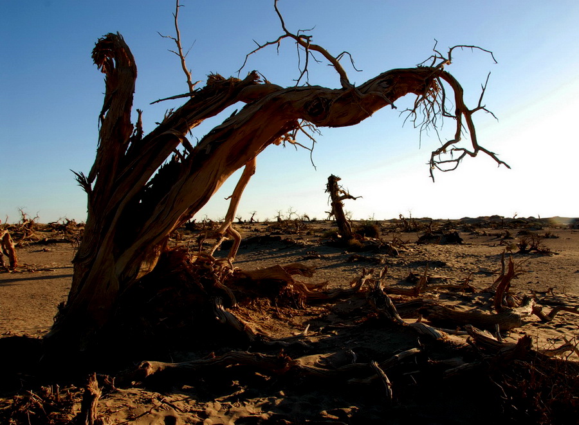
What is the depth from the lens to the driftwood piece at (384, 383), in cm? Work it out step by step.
Opposite edges: (371, 360), (392, 401)
Actual span across the line of sight ≈ 39.4 cm
Apparent span = √((392 - 371)² + (401 - 360)²) = 46 px
Focal length ≈ 400 px
Depth = focal length × actual span / apparent span = 400 × 39.4 / 46 = 342.6 cm
